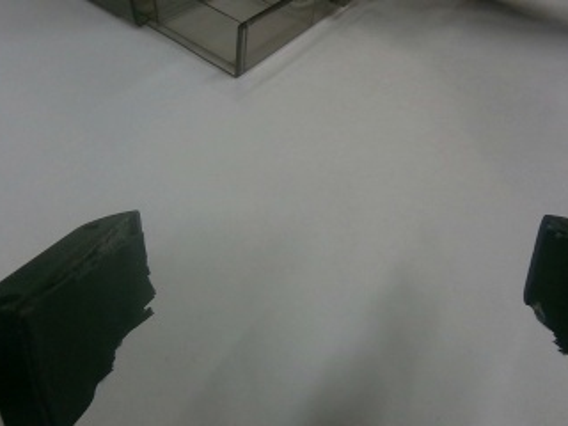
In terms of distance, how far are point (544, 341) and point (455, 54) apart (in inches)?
7.75

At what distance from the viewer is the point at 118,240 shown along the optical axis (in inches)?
3.08

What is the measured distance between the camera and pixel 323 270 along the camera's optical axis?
0.151 meters

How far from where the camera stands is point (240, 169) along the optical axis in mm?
178

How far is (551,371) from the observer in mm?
136

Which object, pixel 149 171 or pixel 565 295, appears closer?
pixel 565 295

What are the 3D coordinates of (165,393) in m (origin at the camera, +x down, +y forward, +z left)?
(0.056, 0.121, 0.037)

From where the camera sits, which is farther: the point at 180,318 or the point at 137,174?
the point at 137,174

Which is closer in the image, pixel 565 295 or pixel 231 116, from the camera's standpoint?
pixel 565 295

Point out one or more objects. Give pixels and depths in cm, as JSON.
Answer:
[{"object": "drawer", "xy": [217, 27], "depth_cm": 20.4}]

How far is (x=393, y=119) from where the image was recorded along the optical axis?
0.689 feet

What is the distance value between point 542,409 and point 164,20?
261 mm

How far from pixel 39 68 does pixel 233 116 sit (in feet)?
0.343

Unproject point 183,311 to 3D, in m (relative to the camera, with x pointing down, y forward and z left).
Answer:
(0.035, 0.137, 0.035)

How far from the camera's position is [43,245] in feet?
0.475

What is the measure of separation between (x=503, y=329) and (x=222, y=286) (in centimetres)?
10.8

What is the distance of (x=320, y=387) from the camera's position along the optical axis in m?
0.126

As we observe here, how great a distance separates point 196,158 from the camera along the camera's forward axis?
0.179 meters
